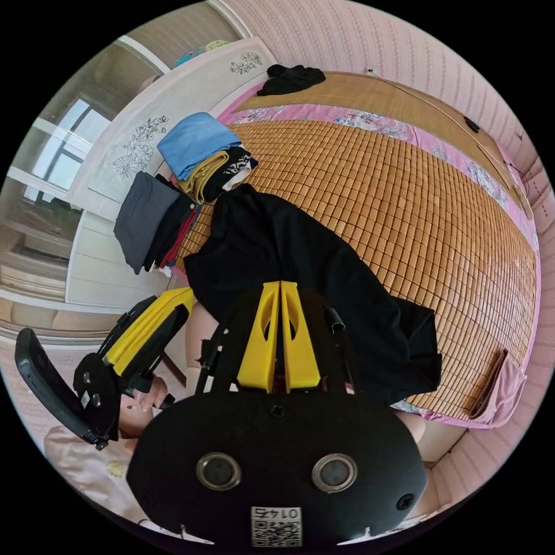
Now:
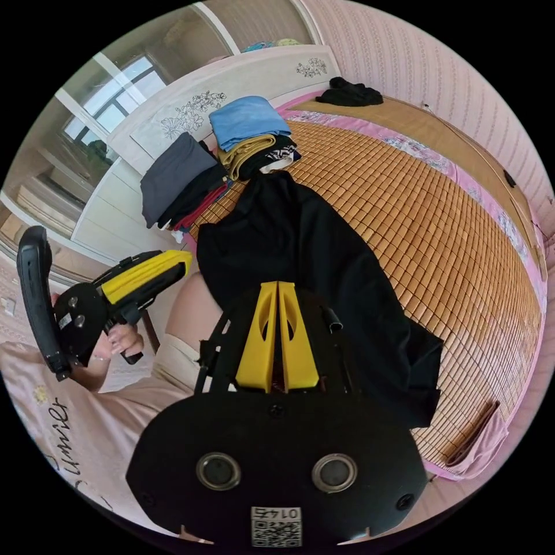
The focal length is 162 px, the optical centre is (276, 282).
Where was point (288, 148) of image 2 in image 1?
[243, 159]
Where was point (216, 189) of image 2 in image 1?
[187, 218]
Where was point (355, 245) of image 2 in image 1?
[331, 243]
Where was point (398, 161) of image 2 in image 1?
[354, 140]
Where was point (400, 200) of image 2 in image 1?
[365, 182]
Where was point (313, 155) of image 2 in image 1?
[269, 157]
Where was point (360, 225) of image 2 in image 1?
[331, 220]
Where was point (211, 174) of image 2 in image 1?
[178, 206]
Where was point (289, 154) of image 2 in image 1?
[246, 164]
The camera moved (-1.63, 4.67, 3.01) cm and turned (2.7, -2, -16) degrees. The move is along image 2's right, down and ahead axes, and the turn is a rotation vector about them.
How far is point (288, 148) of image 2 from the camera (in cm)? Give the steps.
Match in image 1: (243, 159)
Lens distortion: too large to triangulate
Depth by eye ≈ 42.8 cm
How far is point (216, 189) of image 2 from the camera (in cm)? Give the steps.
Match in image 1: (187, 218)
Lens distortion: too large to triangulate
Depth by eye ≈ 48.1 cm
